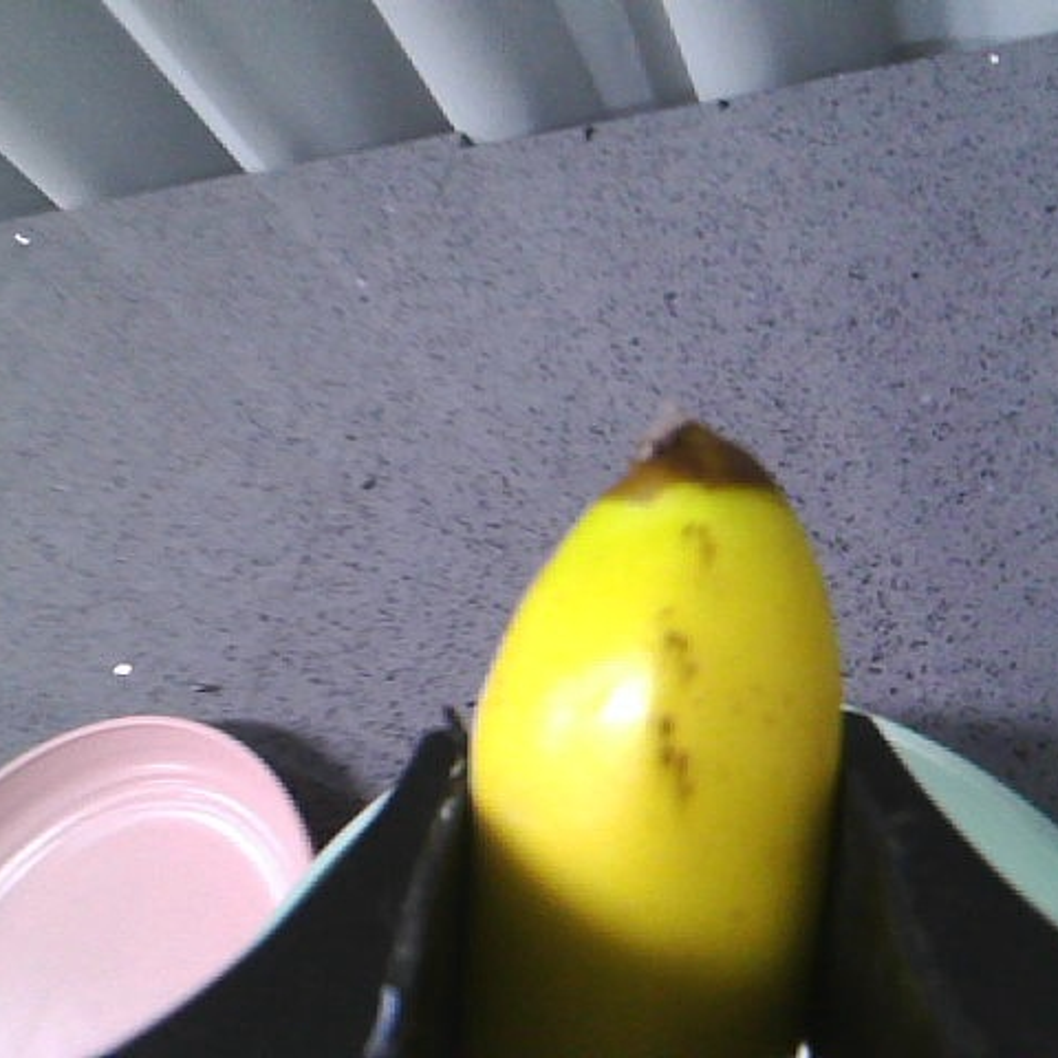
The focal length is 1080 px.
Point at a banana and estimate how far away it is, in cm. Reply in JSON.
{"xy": [660, 728], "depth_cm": 8.5}
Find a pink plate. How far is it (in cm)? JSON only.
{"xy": [124, 858], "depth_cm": 36.4}
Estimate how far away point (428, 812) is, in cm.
8.9
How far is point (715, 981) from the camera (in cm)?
7.9
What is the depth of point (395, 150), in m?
0.547
